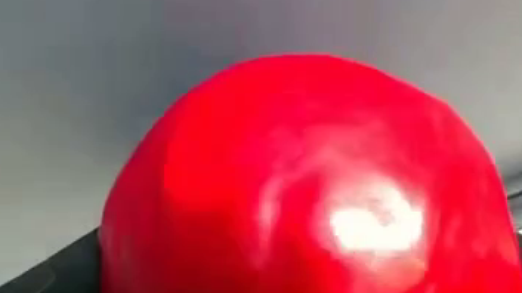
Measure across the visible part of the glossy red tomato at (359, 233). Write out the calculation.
Physical size ≈ 6.2 cm
Opposite edges: (101, 233), (515, 233)
Size in the image = 515 − 101 = 414 px
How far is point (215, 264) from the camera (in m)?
0.061
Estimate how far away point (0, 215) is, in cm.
13.9
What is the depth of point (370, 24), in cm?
11.9
